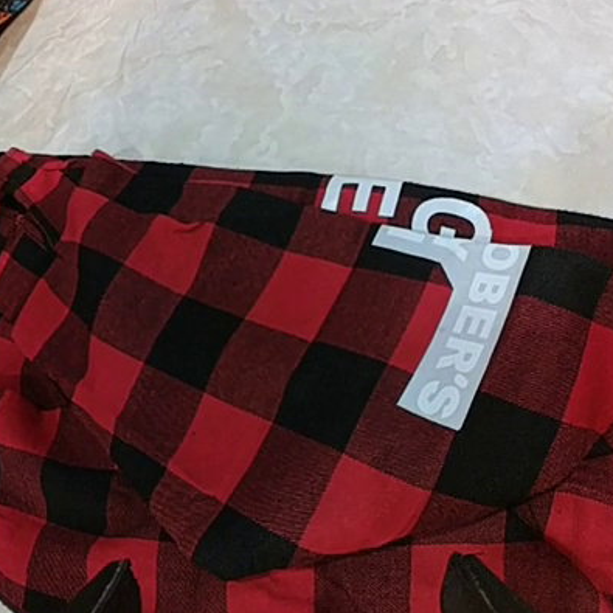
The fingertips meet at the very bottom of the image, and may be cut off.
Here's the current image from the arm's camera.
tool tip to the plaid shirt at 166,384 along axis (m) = 0.143
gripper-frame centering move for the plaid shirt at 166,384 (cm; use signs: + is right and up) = (-5.5, -4.2)
